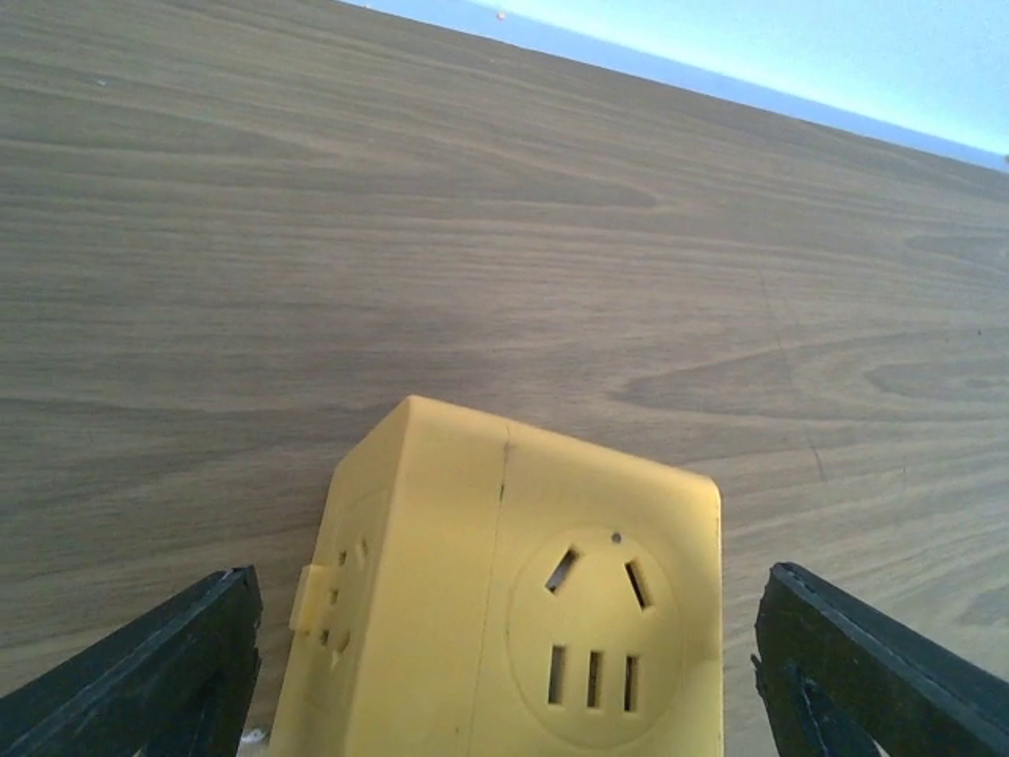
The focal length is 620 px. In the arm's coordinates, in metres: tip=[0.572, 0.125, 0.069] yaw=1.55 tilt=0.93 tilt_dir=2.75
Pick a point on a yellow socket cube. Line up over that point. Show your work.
Yellow socket cube: at (521, 538)
Where the gripper would land: (507, 606)
Offset right in the image ≈ -0.002 m
Offset up in the image ≈ 0.009 m
Image right, in the arm's axes = (cos(yaw), sin(yaw)) = (cos(1.55), sin(1.55)) = (0.021, 1.000)
Image up, in the arm's axes = (-sin(yaw), cos(yaw)) = (-1.000, 0.021)
Move = offset right × image right + offset up × image up = -0.002 × (0.021, 1.000) + 0.009 × (-1.000, 0.021) = (-0.009, -0.002) m
Target = tip + move = (0.572, 0.125) + (-0.009, -0.002) = (0.563, 0.123) m
Distance to move = √((-0.009)² + (-0.002)²) = 0.009 m
Lined up before moving (within 0.02 m)? 0.009 < 0.02, so yes
